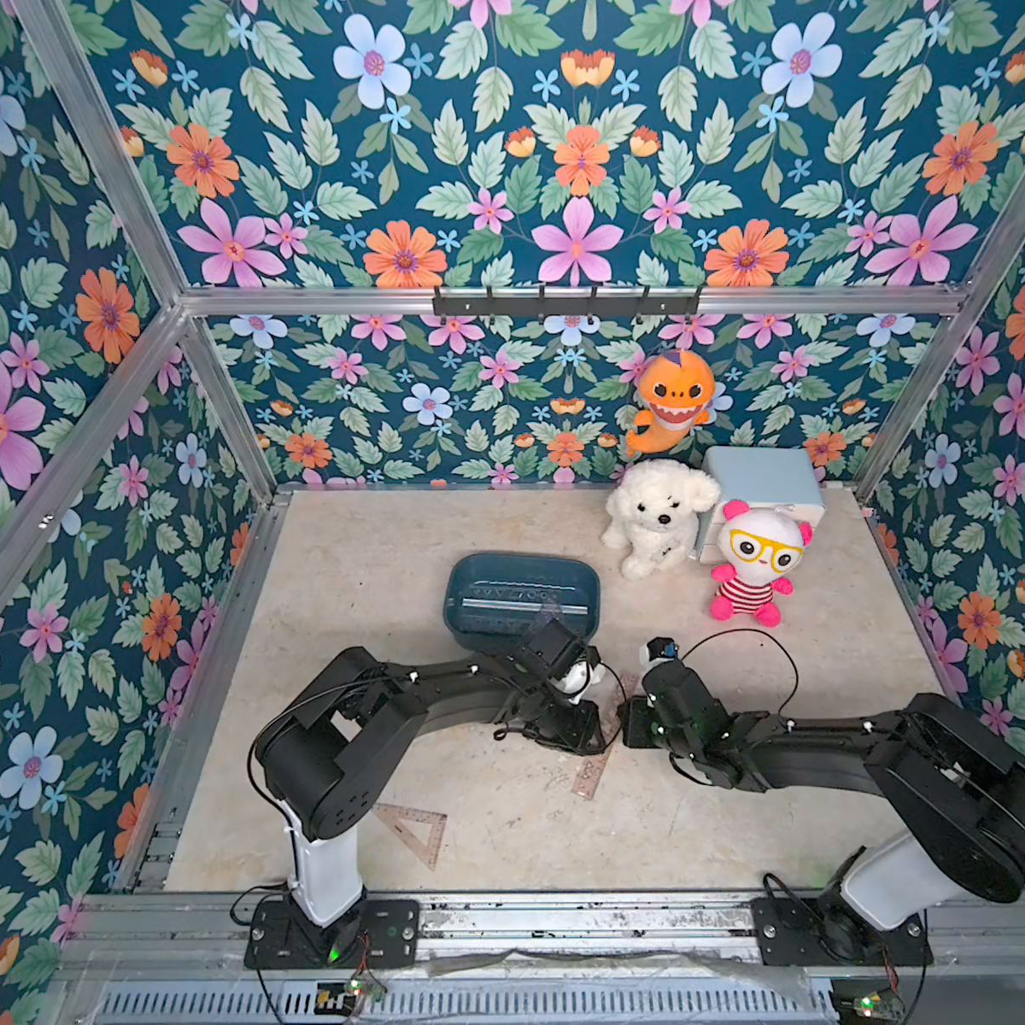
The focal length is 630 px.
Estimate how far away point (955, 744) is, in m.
0.511
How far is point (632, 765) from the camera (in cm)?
87.8
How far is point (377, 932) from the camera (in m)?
0.751
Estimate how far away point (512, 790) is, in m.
0.865
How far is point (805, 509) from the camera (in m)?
0.991
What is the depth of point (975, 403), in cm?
96.7
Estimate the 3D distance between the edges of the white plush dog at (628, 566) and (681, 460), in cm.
20.9
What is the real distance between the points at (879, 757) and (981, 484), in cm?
66.7
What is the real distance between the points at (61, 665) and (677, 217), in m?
0.988
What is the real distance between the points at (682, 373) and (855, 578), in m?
0.482
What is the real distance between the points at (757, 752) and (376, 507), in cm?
83.7
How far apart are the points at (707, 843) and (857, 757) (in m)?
0.376
